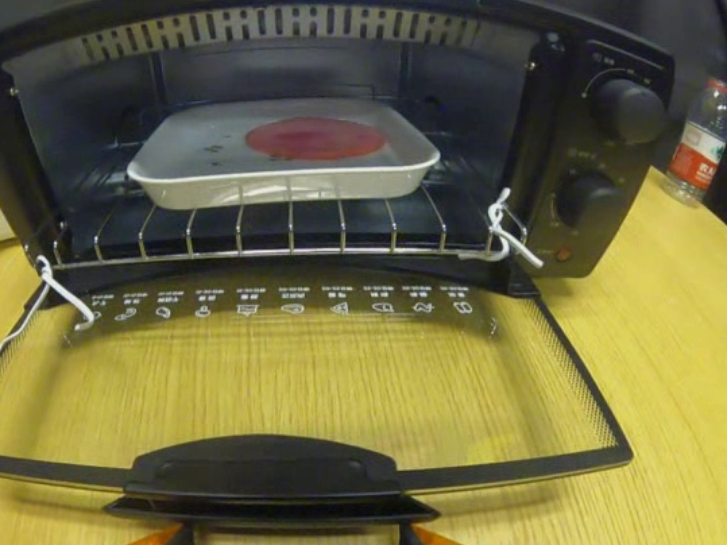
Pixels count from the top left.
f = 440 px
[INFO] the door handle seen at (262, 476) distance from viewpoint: 109 millimeters
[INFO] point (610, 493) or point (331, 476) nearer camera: Point (331, 476)
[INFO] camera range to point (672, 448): 175 millimeters
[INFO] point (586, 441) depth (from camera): 127 millimeters
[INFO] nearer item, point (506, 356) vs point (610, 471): Point (610, 471)
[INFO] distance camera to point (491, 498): 150 millimeters
